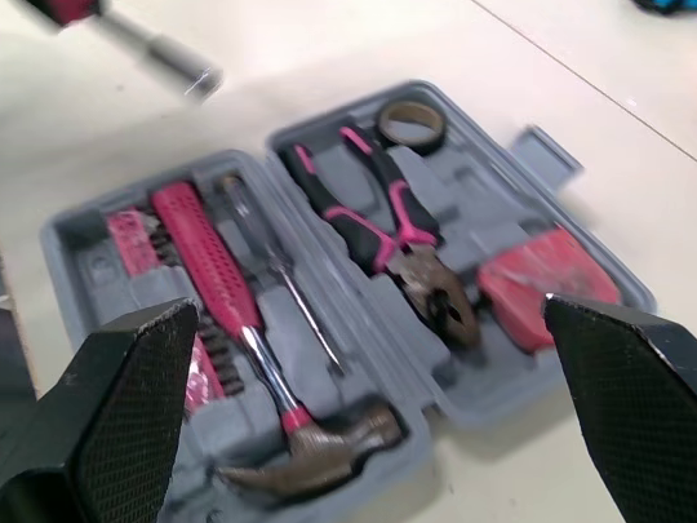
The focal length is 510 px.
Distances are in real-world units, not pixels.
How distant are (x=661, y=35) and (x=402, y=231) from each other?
29.5cm

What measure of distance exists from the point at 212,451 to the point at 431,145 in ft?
0.689

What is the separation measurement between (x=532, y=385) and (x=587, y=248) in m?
0.083

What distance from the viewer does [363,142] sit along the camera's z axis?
0.303 meters

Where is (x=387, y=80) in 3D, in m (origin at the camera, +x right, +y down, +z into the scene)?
(0.027, -0.125, 0.355)

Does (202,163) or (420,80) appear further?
(420,80)

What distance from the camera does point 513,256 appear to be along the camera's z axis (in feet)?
0.828

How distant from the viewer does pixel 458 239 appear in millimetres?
266

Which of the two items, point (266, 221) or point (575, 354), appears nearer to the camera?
point (575, 354)

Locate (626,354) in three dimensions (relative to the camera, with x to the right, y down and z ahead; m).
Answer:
(0.041, 0.014, 0.076)

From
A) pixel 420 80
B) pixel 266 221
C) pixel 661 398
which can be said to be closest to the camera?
pixel 661 398

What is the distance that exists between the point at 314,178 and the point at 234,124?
3.23 inches

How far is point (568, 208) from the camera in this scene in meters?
0.290

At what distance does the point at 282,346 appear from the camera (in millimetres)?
230

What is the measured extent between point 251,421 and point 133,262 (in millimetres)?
105

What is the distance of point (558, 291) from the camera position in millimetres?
238

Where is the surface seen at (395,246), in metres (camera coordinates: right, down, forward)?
(0.024, -0.008, 0.260)

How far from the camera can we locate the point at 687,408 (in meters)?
0.063

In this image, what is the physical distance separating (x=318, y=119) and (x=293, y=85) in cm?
6.1

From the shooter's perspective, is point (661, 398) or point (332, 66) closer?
point (661, 398)

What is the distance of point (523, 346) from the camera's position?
232mm

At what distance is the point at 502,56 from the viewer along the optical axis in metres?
0.375

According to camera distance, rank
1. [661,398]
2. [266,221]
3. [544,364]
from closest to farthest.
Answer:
1. [661,398]
2. [544,364]
3. [266,221]
